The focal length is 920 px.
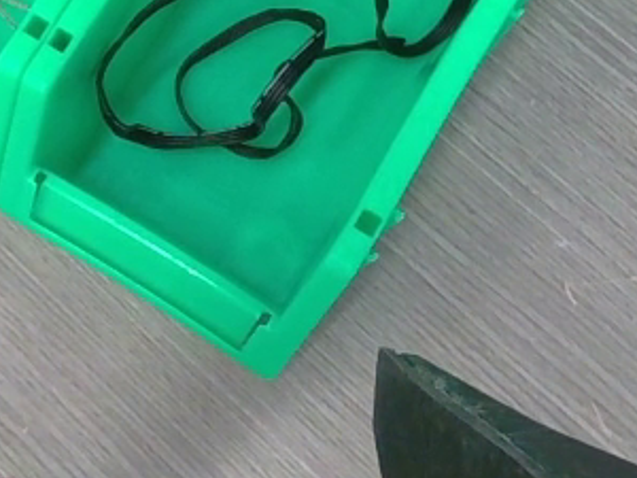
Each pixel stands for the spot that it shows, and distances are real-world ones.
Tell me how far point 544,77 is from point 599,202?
0.173ft

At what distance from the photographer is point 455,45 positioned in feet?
0.976

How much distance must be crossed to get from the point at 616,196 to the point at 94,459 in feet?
0.737

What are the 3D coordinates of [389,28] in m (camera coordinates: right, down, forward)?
(0.025, -0.082, 0.375)

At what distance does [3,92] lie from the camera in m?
0.290

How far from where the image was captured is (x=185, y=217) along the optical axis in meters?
0.359

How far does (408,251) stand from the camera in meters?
0.370

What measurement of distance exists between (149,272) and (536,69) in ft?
0.567

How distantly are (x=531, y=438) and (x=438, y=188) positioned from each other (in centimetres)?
26.8

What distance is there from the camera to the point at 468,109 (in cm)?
37.8

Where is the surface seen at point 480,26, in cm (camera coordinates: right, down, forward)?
(4.7, -6.5, 29.9)

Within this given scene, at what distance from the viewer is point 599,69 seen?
0.384 meters

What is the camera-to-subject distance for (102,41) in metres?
0.303

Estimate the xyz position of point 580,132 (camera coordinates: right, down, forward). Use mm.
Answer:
(97, -40, 380)

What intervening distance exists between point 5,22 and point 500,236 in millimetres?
215

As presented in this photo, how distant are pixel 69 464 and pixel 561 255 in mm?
206

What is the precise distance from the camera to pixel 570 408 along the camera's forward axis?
0.368 metres

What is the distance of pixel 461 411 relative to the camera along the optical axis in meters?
0.119
